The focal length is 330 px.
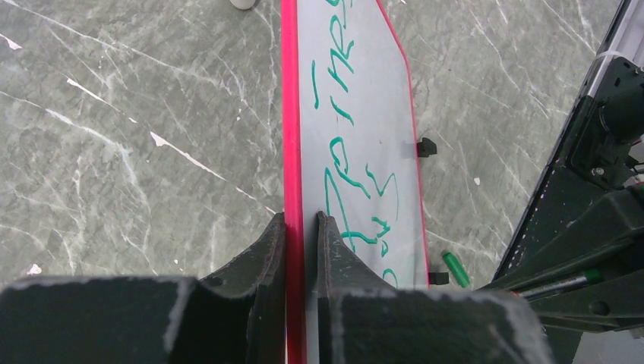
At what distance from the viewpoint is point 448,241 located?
39.2 cm

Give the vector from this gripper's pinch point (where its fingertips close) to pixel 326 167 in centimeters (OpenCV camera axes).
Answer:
(0.9, -2.5, 0.7)

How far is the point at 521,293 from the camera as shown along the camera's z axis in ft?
0.71

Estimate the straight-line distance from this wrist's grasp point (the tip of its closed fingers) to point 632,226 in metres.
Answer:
0.16

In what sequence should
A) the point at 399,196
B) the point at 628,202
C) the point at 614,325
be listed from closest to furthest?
the point at 628,202 < the point at 614,325 < the point at 399,196

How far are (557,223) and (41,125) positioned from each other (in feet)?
2.03

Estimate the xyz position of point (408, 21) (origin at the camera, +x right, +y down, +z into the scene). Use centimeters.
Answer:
(11.9, -22.0, 44.1)

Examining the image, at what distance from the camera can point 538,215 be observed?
0.41 metres

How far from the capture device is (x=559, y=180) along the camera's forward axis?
16.75 inches

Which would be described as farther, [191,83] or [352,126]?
[191,83]

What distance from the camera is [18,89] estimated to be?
35.5 centimetres

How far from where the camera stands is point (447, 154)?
41.3 cm

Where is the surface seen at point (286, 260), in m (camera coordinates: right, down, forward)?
(-0.012, 0.028, 0.118)

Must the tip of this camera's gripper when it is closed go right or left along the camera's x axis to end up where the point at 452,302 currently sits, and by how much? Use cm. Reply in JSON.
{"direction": "right", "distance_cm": 2.0}

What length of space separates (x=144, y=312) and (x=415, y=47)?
469 mm

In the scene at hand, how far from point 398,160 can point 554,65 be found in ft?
1.14

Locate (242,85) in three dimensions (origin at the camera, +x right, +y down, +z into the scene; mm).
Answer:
(-94, -118, 392)

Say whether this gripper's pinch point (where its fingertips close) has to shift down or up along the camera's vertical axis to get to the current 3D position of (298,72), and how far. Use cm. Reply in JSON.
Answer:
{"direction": "up", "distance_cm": 6.6}

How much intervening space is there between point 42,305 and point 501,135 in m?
0.48

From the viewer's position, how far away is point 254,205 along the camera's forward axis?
368 millimetres

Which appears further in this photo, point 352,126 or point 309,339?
point 352,126

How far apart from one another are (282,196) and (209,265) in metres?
0.11

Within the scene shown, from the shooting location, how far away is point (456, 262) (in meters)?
0.38

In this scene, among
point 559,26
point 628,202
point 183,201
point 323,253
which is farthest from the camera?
point 559,26

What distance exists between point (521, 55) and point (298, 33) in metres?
0.44

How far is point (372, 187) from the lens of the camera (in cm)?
21.7

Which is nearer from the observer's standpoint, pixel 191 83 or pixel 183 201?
pixel 183 201
